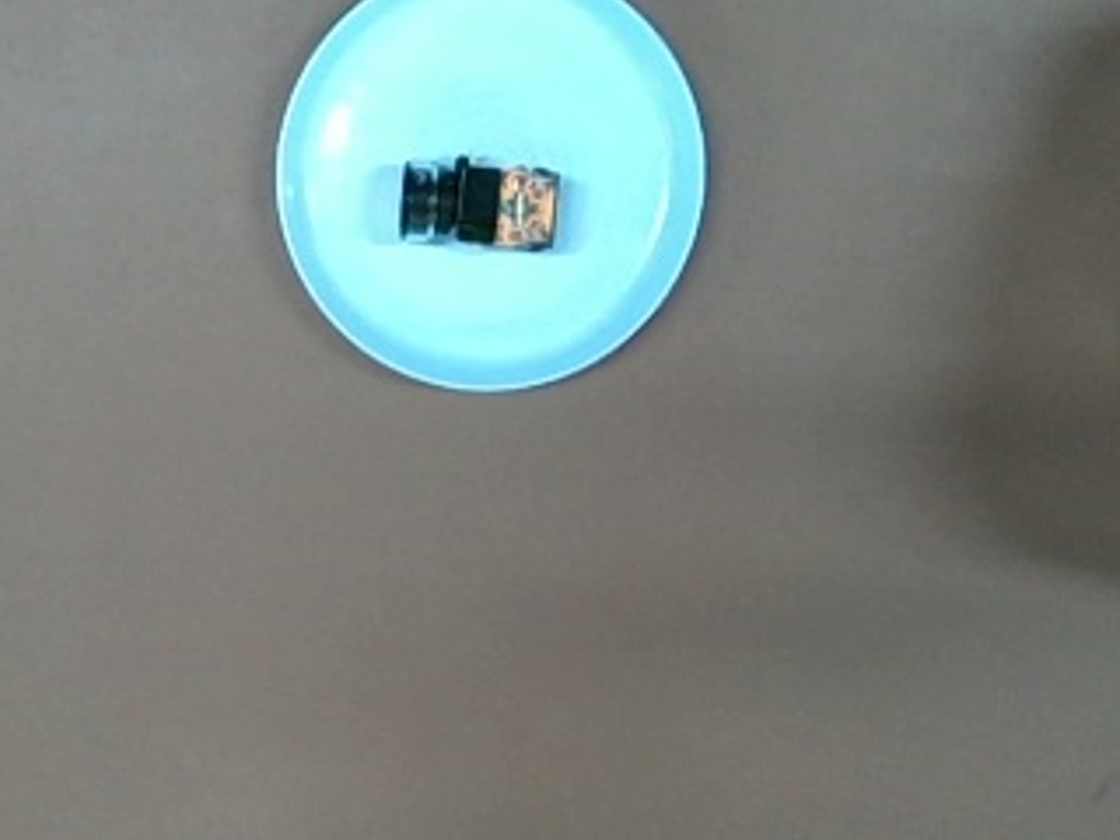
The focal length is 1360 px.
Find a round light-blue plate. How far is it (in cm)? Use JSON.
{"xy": [495, 57], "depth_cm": 58.9}
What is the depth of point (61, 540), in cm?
64.8
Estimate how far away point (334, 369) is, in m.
0.63
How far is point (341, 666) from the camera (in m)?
0.65
